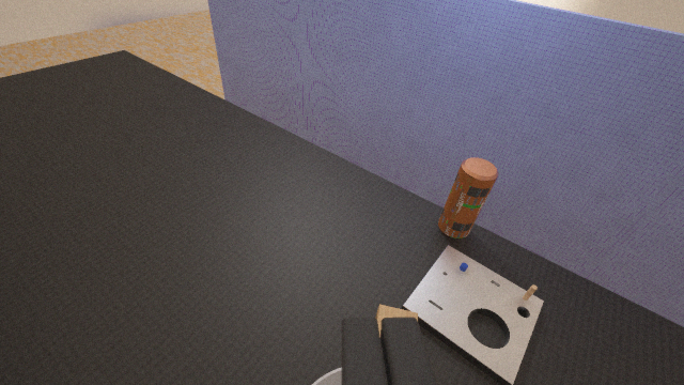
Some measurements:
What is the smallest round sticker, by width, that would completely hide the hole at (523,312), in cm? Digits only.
1.7
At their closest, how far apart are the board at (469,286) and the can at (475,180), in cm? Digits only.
2.9
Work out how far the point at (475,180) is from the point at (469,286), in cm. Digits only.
15.0
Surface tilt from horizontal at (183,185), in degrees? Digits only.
0
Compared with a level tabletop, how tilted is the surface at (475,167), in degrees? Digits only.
1
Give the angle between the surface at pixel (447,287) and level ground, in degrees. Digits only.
0
